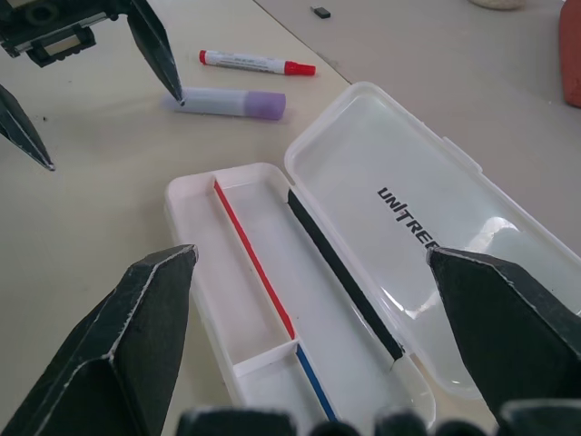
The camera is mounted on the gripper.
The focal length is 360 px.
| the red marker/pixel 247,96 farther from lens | red marker |
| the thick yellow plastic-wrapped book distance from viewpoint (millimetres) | not in the image |
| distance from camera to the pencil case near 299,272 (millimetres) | 224 |
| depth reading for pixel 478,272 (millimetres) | 80 |
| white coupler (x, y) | no white coupler in view |
